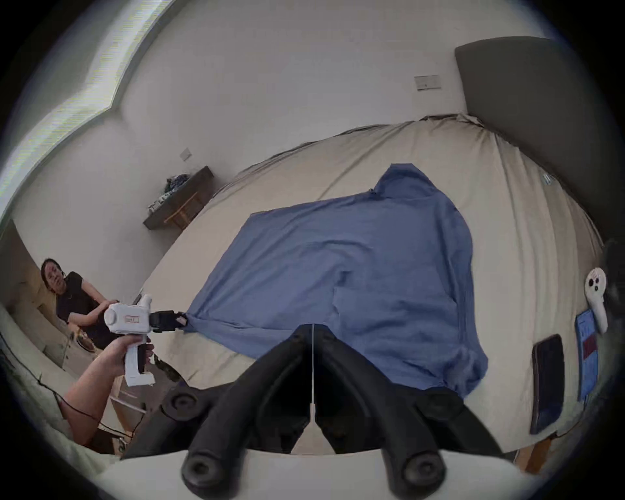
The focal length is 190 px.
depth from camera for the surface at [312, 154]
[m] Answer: approximately 1.001m
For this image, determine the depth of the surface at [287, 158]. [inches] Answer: approximately 45.2in
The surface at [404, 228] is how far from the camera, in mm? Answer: approximately 366mm
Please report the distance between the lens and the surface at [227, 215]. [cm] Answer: approximately 85.3cm
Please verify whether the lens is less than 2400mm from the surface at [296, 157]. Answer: yes
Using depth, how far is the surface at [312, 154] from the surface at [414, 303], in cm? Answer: approximately 100.4cm
